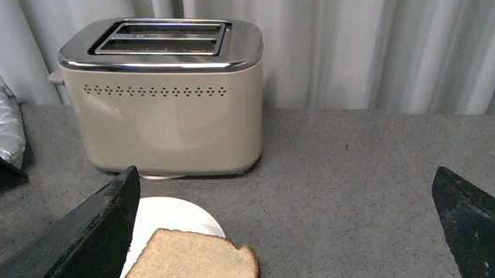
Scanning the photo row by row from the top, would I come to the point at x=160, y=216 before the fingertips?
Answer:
No.
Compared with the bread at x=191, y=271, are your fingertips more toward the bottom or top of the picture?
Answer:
The fingertips are nearer the top of the picture than the bread at x=191, y=271.
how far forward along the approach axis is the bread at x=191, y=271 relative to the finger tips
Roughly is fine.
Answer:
Approximately 14cm.
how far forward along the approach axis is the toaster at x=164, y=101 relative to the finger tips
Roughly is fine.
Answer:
Approximately 29cm.
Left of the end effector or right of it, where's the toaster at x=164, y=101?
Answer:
Left, as far as I can tell.
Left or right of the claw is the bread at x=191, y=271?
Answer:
left
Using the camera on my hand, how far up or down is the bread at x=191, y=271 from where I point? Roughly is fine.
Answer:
Jog 26cm down.
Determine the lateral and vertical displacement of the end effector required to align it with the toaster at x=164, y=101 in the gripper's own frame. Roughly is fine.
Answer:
It's 11cm left and 15cm down.
